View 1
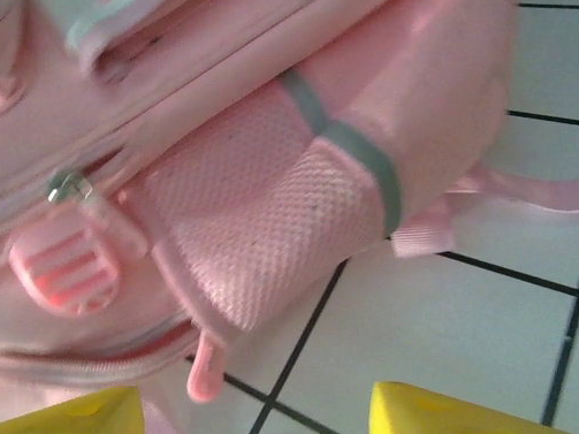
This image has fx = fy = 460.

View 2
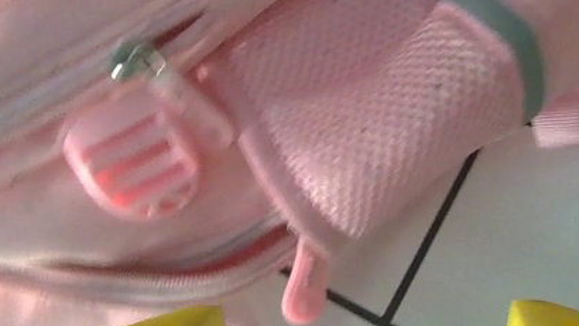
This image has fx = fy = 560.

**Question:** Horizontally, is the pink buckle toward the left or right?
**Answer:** left

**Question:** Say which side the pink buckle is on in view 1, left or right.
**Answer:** left

